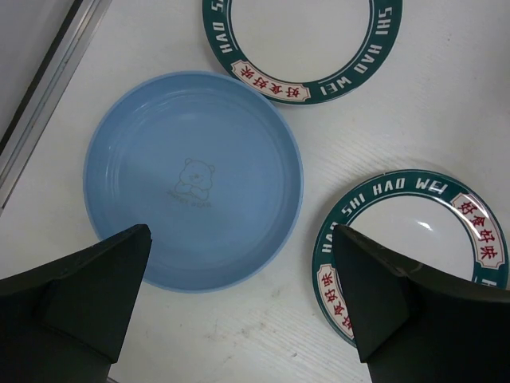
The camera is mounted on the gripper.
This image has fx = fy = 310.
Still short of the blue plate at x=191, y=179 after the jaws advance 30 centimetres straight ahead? No.
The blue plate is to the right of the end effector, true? No.
